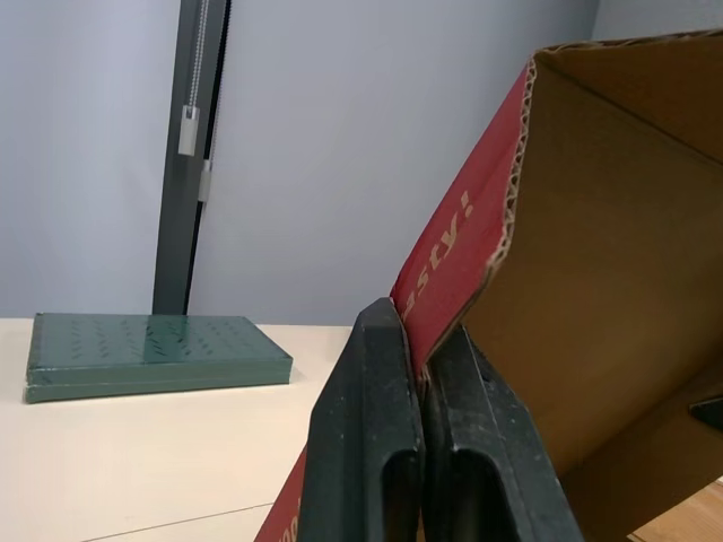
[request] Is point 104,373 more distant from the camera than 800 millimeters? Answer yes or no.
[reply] no
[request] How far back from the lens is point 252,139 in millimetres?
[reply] 836 millimeters
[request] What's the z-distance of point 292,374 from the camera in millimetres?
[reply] 526 millimeters
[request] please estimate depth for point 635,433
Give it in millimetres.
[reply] 243 millimeters
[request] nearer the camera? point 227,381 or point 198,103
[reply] point 227,381
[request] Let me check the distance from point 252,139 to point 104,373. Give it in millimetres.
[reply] 562 millimeters
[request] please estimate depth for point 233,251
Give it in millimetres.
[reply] 877 millimeters
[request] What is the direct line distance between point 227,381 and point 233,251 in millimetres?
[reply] 462 millimeters
